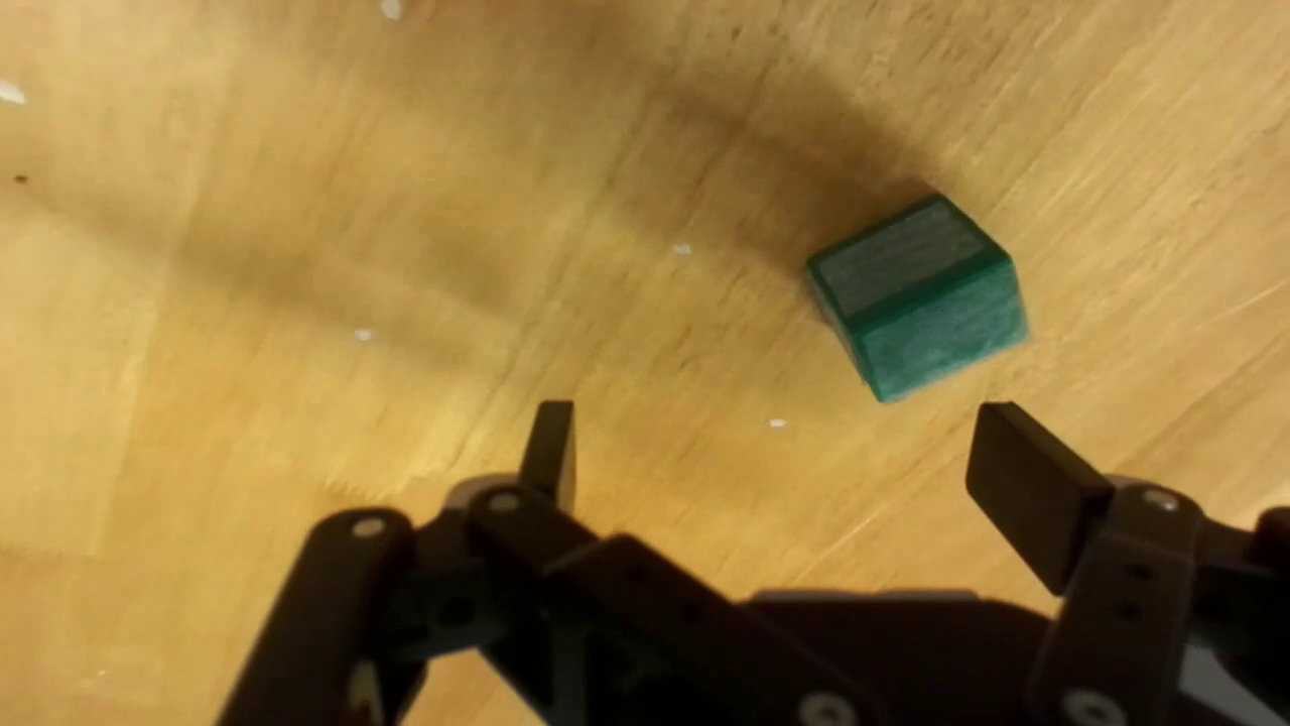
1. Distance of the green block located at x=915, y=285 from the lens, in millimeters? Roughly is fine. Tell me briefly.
I'd say 176mm.
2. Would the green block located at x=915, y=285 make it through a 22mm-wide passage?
Nope
